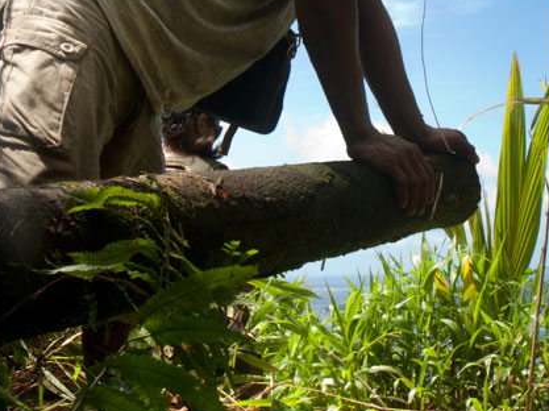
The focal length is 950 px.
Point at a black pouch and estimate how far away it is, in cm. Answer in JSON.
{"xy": [256, 90], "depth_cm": 181.8}
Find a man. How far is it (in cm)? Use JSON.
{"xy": [191, 1], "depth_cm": 149.2}
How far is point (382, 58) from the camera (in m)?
1.76
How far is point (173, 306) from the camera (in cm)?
85.3
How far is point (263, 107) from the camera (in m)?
1.83
